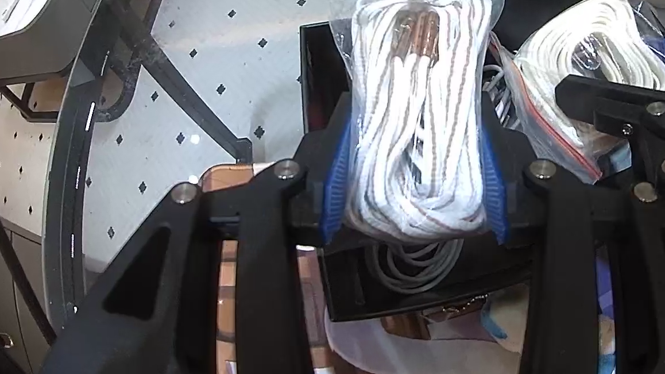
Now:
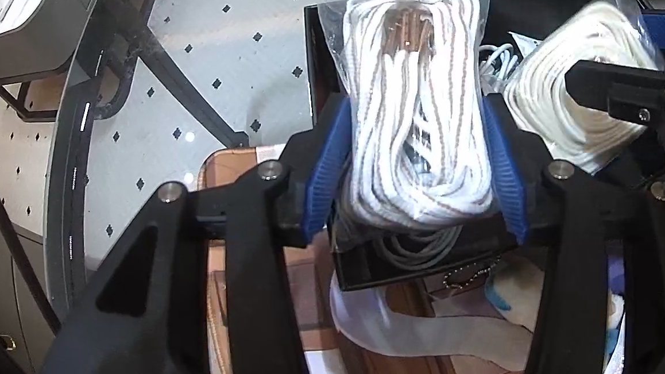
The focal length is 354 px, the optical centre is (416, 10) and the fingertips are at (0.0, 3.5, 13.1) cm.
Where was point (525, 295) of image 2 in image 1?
[520, 322]
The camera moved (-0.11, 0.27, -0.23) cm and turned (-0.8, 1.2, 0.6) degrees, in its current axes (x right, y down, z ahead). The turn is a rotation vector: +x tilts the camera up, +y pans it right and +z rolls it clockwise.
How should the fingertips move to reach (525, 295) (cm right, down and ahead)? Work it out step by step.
In image 1: (520, 322)
Lens distortion: large, but it has little effect on this depth
With the camera's turn undone = (520, 322) rotated by (0.8, -1.2, -0.6) degrees = (514, 310)
Parallax in y = 310 - 295 = 15 px
Pixels from centre = 310 - 10 = 300 px
Depth = (focal length * move down - pixels from centre * move ahead) / parallax = (354 * 0.27 - 300 * (-0.23)) / 15 = (95.58 - (-69)) / 15 = 164.58 / 15 = 11.0 cm
Right of the camera ~ 4.7 cm
Down from the camera ~ 12.3 cm
Offset = (right, down, depth) - fingertips = (4.7, 12.3, 11.0) - (0.0, 3.5, 13.1) = (4.7, 8.8, -2.1) cm
Would closing now pinch that exact spot? no
